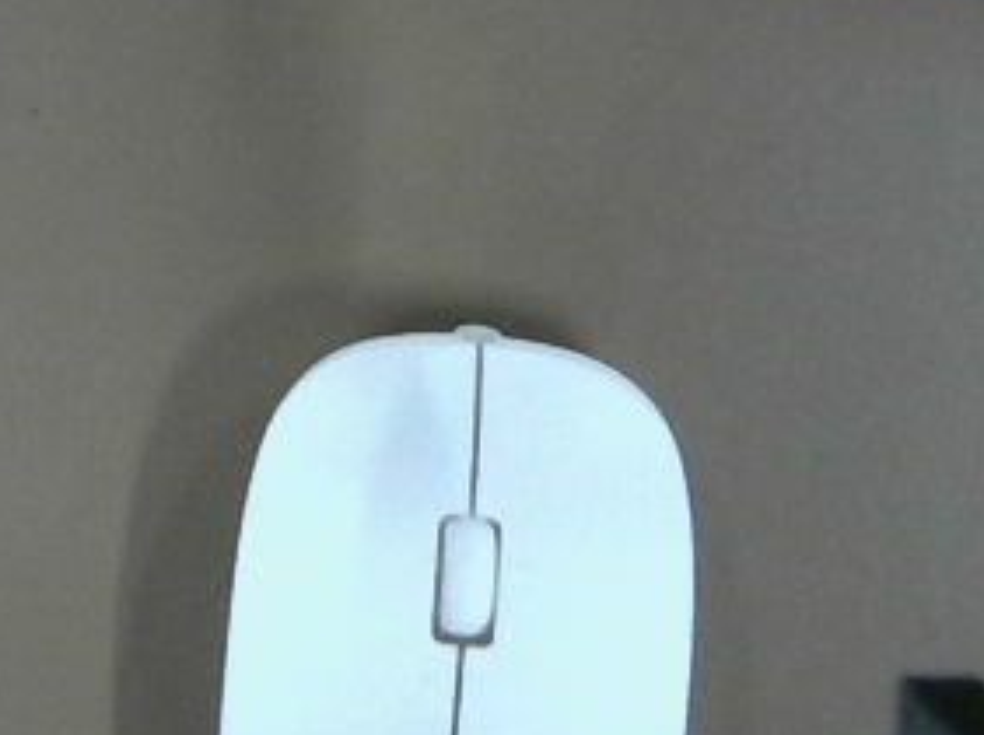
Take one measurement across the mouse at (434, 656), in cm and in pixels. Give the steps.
Physical size ≈ 5.6 cm
Endpoints: (228, 642), (689, 674)
Size in the image = √((689 - 228)² + (674 - 642)²) = 462 px
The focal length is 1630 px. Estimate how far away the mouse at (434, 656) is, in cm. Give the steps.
Distance from the camera = focal length · physical size / size in the image = 1630 · 5.6 / 462 = 19.8 cm
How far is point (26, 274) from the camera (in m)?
0.22
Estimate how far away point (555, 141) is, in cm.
20.8
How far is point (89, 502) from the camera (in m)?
0.22
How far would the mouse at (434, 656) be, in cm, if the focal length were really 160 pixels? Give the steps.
Distance from the camera = focal length · physical size / size in the image = 160 · 5.6 / 462 = 1.9 cm
